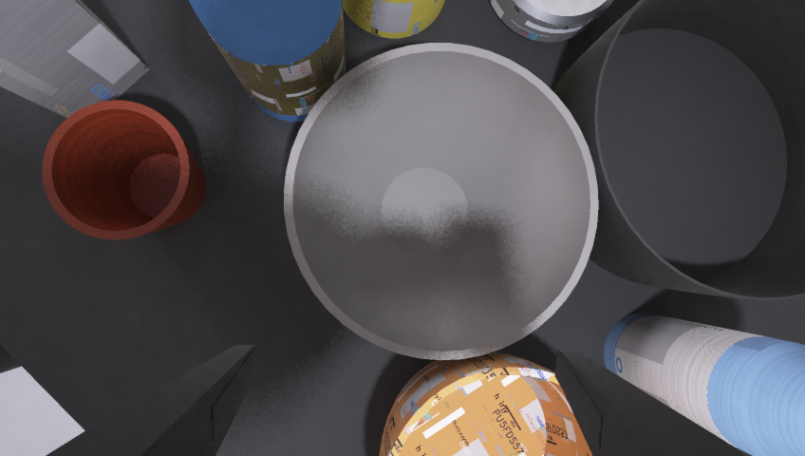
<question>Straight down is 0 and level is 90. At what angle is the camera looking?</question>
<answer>6°</answer>
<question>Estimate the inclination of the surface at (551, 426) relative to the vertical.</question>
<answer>13°</answer>
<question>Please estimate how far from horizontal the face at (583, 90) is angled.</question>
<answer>89°</answer>
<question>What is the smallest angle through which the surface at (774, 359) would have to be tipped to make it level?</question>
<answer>66°</answer>
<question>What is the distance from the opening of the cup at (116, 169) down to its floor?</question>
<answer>6.4 centimetres</answer>
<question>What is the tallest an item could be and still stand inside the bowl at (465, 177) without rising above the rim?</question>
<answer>7.7 centimetres</answer>
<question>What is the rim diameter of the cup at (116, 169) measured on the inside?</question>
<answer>6.2 centimetres</answer>
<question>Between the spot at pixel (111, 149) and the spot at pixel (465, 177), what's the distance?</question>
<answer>21.2 centimetres</answer>
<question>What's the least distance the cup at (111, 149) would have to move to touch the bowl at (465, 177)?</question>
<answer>5.0 centimetres</answer>
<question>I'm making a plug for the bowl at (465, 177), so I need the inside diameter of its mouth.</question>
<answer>15.4 centimetres</answer>
